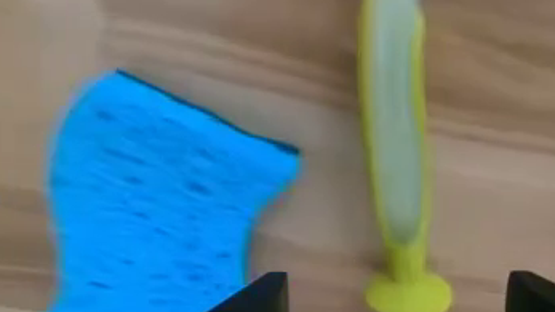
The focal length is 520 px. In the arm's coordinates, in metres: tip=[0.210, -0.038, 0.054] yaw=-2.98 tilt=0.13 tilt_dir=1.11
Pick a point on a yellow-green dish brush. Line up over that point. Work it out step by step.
Yellow-green dish brush: at (395, 154)
Where the gripper would land: (406, 174)
Error right in the image ≈ -0.003 m
Error up in the image ≈ 0.007 m
Image right, in the arm's axes = (cos(yaw), sin(yaw)) = (cos(-2.98), sin(-2.98)) = (-0.987, -0.161)
Image up, in the arm's axes = (-sin(yaw), cos(yaw)) = (0.161, -0.987)
Move = error right × image right + error up × image up = -0.003 × (-0.987, -0.161) + 0.007 × (0.161, -0.987) = (0.004, -0.006) m
New position = tip + move = (0.210, -0.038) + (0.004, -0.006) = (0.214, -0.044) m
Distance to move = √(0.004² + (-0.006)²) = 0.007 m
Lined up already (within 0.02 m)? 0.007 < 0.02, so yes
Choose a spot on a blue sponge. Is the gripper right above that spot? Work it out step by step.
Blue sponge: at (163, 258)
Where the gripper would land: (406, 174)
Error right in the image ≈ -0.078 m
Error up in the image ≈ -0.029 m
Image right, in the arm's axes = (cos(yaw), sin(yaw)) = (cos(-2.98), sin(-2.98)) = (-0.987, -0.161)
Image up, in the arm's axes = (-sin(yaw), cos(yaw)) = (0.161, -0.987)
Move = error right × image right + error up × image up = -0.078 × (-0.987, -0.161) + (-0.029) × (0.161, -0.987) = (0.072, 0.041) m
New position = tip + move = (0.210, -0.038) + (0.072, 0.041) = (0.282, 0.003) m
Distance to move = √(0.072² + 0.041²) = 0.083 m
Lined up (within 0.02 m)? 0.083 ≥ 0.02, so no
